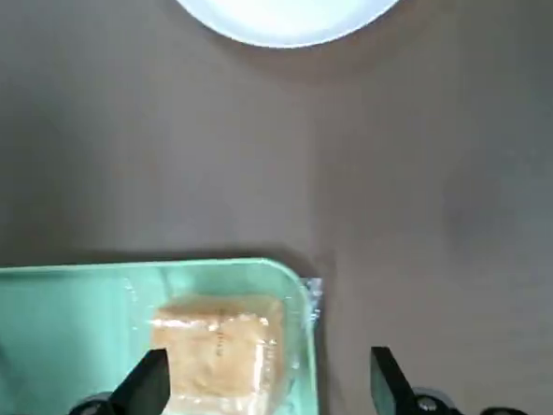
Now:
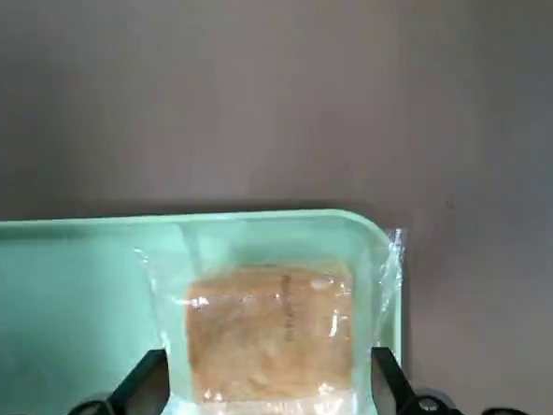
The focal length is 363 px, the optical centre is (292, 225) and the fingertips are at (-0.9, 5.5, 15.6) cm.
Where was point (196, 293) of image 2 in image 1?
[160, 317]
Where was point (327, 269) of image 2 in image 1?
[254, 303]
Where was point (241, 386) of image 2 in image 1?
[187, 386]
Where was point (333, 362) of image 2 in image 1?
[251, 373]
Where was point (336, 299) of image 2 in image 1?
[256, 328]
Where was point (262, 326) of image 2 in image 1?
[204, 344]
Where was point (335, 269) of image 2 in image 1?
[261, 303]
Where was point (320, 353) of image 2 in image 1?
[243, 366]
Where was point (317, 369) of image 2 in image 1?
[240, 377]
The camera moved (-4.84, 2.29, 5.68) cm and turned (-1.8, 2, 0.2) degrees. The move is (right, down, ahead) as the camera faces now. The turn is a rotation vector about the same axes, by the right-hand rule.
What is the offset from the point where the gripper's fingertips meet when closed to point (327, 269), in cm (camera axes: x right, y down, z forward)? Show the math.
In image 1: (254, 303)
Lens distortion: small
Corrected for the turn = (254, 303) rotated by (1.8, -2, -0.2) degrees = (242, 292)
Disparity in x = 242 - 327 = -85 px
Pixels from centre = 242 - 292 = -50 px
Depth = (focal length * move right - pixels from centre * move ahead) / disparity = (363 * (-4.84) - (-50) * 5.68) / (-85) = (-1756.92 - (-284)) / (-85) = -1472.92 / (-85) = 17.3 cm
Right of the camera = (x - centre x) * depth / focal length = (327 - 292) * 17.3 / 363 = 1.7 cm
Down from the camera = (y - centre y) * depth / focal length = (269 - 225) * 17.3 / 363 = 2.1 cm
Offset = (right, down, depth) - fingertips = (1.7, 2.1, 17.3) - (-0.9, 5.5, 15.6) = (2.6, -3.4, 1.7) cm
Would the fingertips close on that exact spot? no
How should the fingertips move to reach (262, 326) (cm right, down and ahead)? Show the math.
In image 1: (204, 344)
Lens distortion: small
Corrected for the turn = (204, 344) rotated by (1.8, -2, -0.2) degrees = (192, 333)
Disparity in x = 192 - 262 = -70 px
Pixels from centre = 192 - 292 = -100 px
Depth = (focal length * move right - pixels from centre * move ahead) / disparity = (363 * (-4.84) - (-100) * 5.68) / (-70) = (-1756.92 - (-568)) / (-70) = -1188.92 / (-70) = 17.0 cm
Right of the camera = (x - centre x) * depth / focal length = (262 - 292) * 17.0 / 363 = -1.4 cm
Down from the camera = (y - centre y) * depth / focal length = (326 - 225) * 17.0 / 363 = 4.7 cm
Offset = (right, down, depth) - fingertips = (-1.4, 4.7, 17.0) - (-0.9, 5.5, 15.6) = (-0.5, -0.8, 1.4) cm
Would the fingertips close on that exact spot? no
